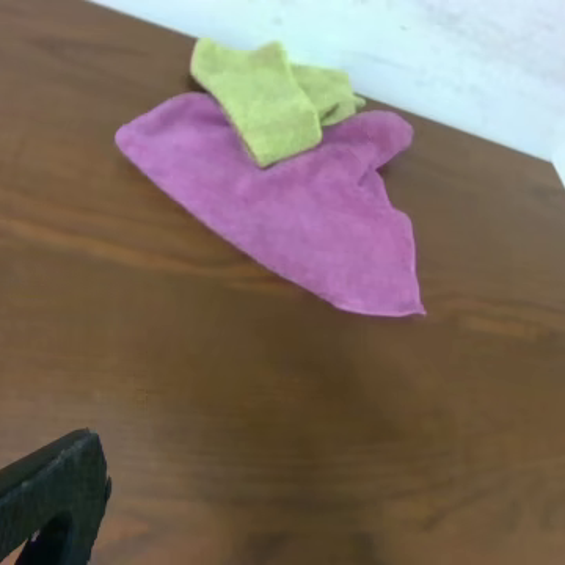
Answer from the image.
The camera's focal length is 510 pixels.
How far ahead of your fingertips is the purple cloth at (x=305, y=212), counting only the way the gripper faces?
Something like 38.8 cm.
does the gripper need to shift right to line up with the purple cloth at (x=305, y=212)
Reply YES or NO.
NO
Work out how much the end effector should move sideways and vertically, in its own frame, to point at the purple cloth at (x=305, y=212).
It's 3.9 cm to the left and 6.9 cm down.
